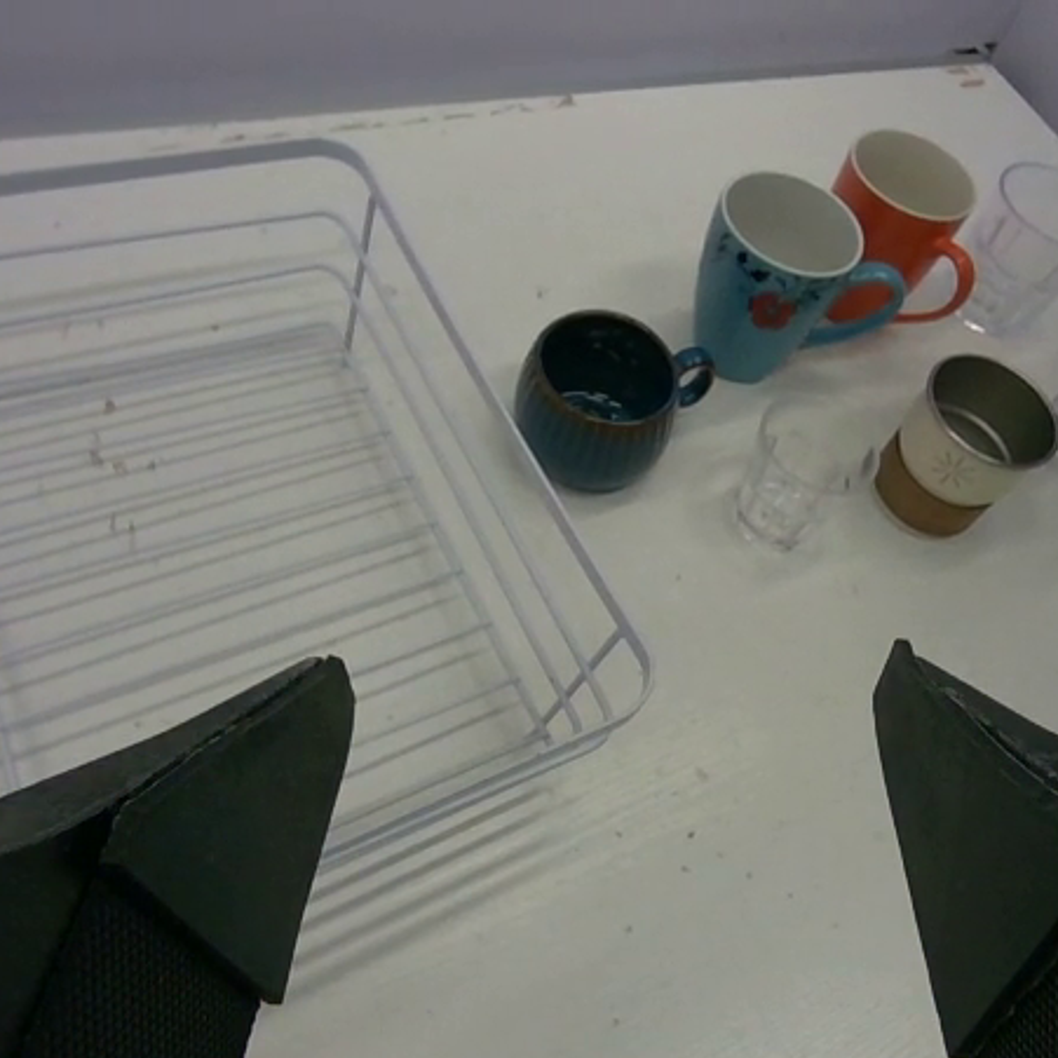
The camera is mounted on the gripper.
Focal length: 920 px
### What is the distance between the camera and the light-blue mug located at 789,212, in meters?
Approx. 0.513 m.

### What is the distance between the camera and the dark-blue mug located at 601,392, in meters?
Approx. 0.501 m.

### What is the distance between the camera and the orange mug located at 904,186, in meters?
Approx. 0.563 m.

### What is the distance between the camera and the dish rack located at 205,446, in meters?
Approx. 0.451 m.

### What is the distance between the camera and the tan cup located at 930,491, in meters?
Approx. 0.500 m.

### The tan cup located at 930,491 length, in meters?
Approx. 0.102 m.

